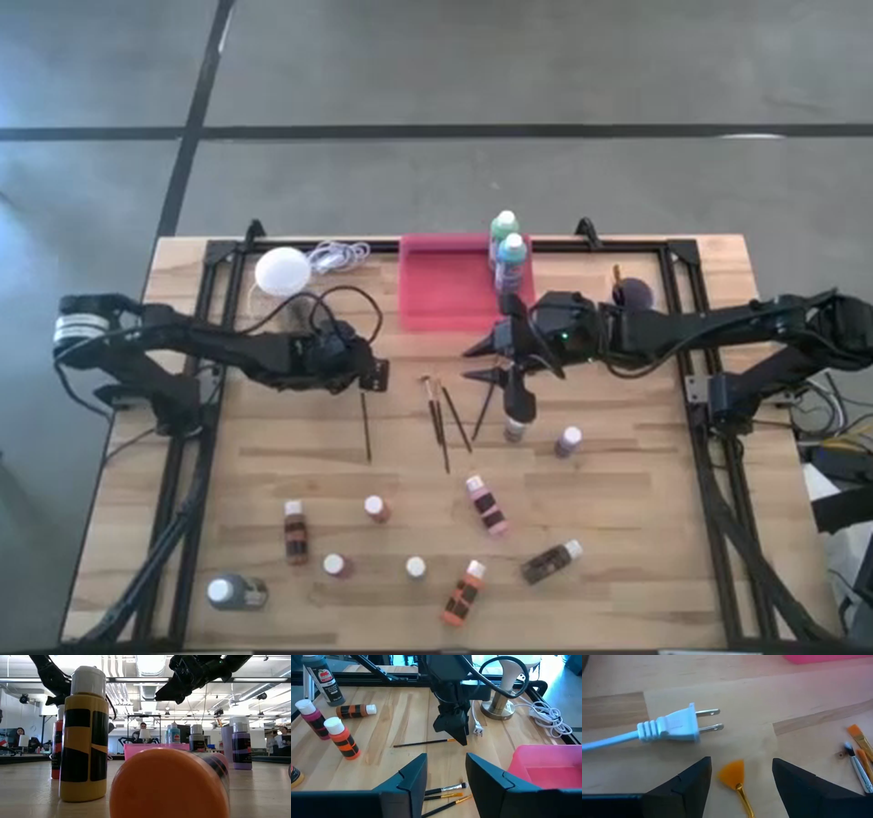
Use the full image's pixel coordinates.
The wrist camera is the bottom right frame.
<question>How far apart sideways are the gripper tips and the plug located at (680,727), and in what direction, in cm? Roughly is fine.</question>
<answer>left 4 centimetres</answer>
